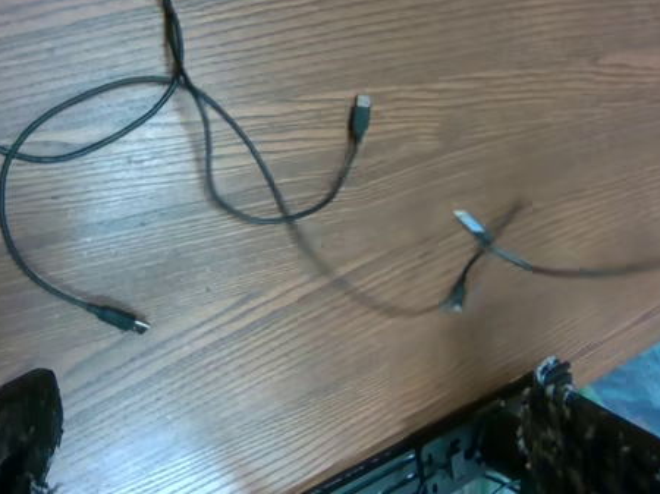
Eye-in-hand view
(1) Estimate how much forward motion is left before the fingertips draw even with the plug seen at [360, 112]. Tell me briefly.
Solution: About 15.7 in along the axis.
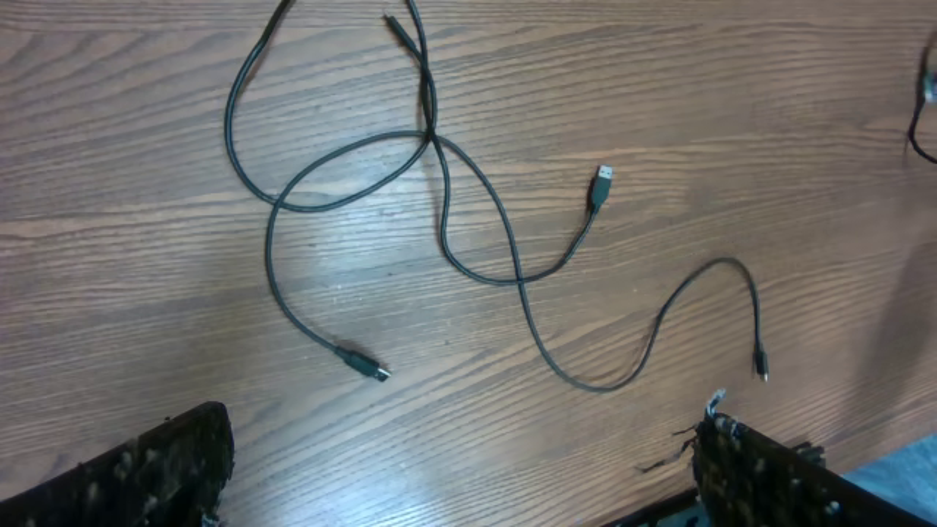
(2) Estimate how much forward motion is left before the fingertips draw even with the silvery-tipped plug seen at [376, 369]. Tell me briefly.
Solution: About 9.5 in along the axis.
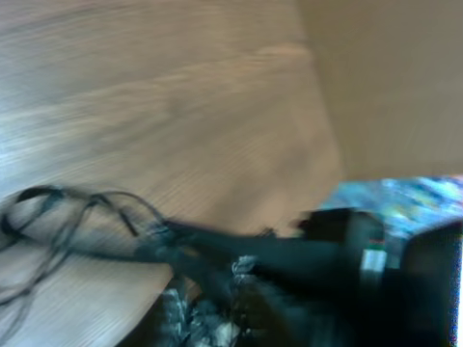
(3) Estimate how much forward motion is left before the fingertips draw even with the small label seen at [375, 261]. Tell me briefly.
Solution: About 1.7 in along the axis.
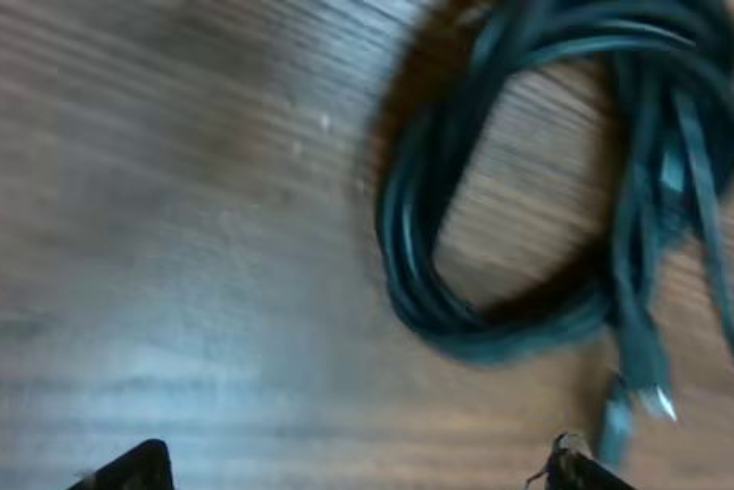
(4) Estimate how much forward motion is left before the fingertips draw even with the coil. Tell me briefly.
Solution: About 3.4 in along the axis.
